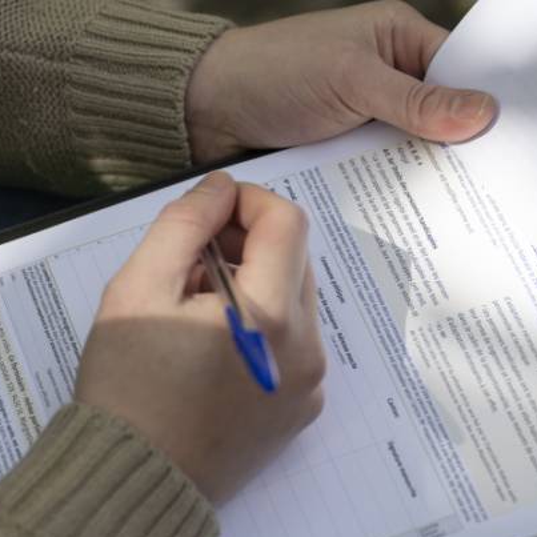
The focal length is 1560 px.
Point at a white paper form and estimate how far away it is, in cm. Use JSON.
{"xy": [389, 433], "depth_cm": 55.7}
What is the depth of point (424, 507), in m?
0.55
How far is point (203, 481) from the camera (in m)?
0.54
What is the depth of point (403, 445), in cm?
55.5
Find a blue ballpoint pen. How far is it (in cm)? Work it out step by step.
Pixel: (240, 321)
Edge pixels: (205, 244), (272, 391)
Size in pixels = √((272 - 205)² + (391 - 244)²) = 162 px
Real size ≈ 5.3 cm
Depth = focal length × real size / size in pixels = 1560 × 5.3 / 162 = 51.0 cm
